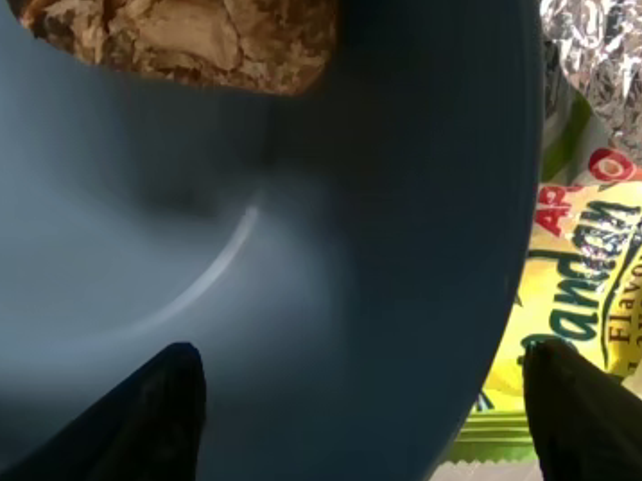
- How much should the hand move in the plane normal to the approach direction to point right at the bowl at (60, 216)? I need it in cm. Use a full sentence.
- Pointing the fingers straight at the bowl calls for a shift of 6.7 centimeters to the left and 0.6 centimeters up.
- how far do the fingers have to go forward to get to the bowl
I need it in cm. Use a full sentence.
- The axial distance from the jaws to the bowl is 4.0 centimeters.
